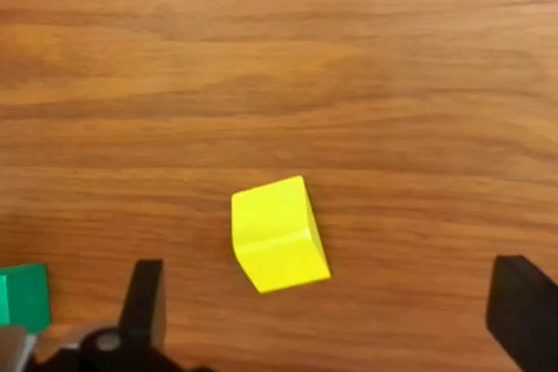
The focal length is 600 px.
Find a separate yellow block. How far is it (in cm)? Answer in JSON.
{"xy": [279, 235], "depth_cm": 21.2}
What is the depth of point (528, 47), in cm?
21.4
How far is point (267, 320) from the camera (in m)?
0.252
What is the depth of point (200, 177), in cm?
25.3
